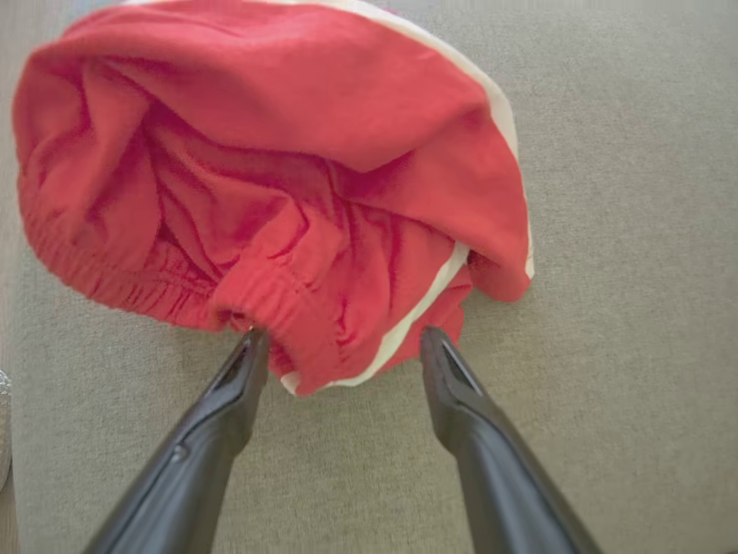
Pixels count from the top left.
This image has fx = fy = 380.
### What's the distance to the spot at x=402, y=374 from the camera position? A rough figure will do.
9 in.

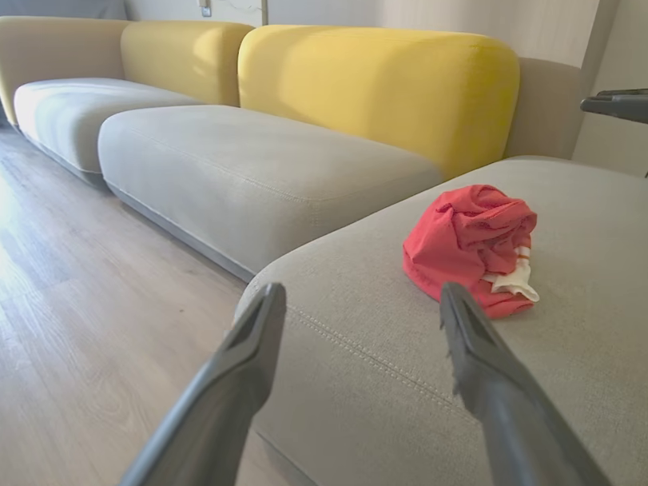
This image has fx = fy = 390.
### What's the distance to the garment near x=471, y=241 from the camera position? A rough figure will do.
16 in.

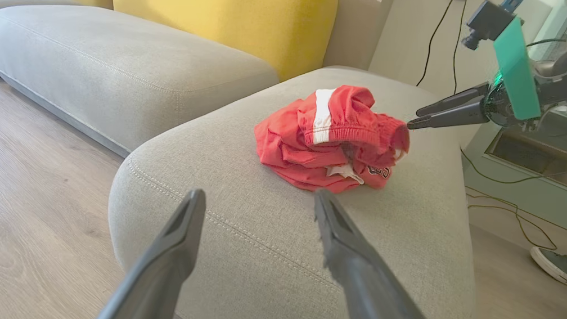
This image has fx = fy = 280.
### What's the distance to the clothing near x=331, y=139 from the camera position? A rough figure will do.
13 in.

